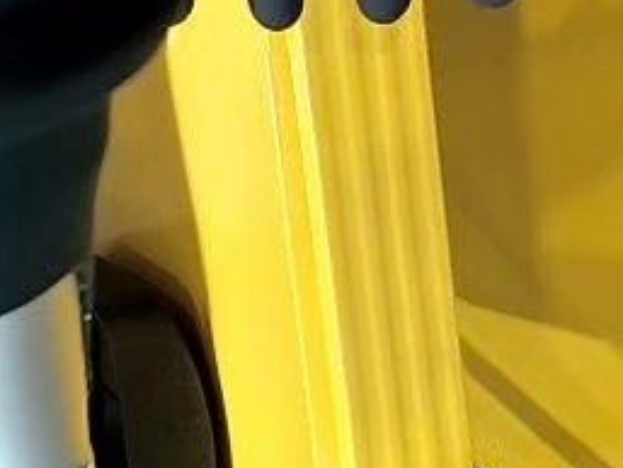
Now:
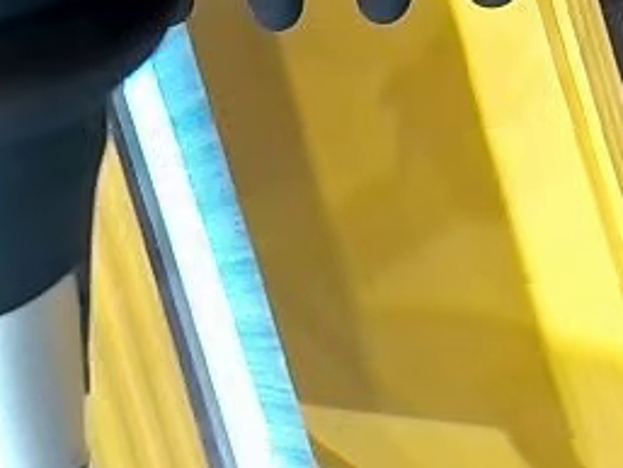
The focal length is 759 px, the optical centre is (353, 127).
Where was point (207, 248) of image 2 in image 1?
hidden
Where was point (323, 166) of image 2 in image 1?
[531, 44]
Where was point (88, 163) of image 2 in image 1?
on the gripper
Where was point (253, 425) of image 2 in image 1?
hidden
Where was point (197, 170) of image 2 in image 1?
hidden
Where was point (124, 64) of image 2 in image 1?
on the gripper
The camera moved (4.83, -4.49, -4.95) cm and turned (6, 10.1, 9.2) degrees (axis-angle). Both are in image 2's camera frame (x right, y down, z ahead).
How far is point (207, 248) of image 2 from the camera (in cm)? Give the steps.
Match in image 1: hidden, so can't triangulate
Depth ≈ 105.1 cm
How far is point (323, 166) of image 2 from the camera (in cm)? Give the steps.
Match in image 1: (531, 44)
Lens distortion: small
Corrected for the turn = (531, 44) rotated by (-6, -10.1, -9.2) degrees = (385, 109)
Parallax in x = 385 - 323 = 62 px
Pixels from centre = 385 - 353 = 32 px
Depth = (focal length × move right - pixels from centre × move ahead) / parallax = (759 × 4.83 - 32 × (-4.95)) / 62 = (3665.97 - (-158.4)) / 62 = 3824.37 / 62 = 61.7 cm
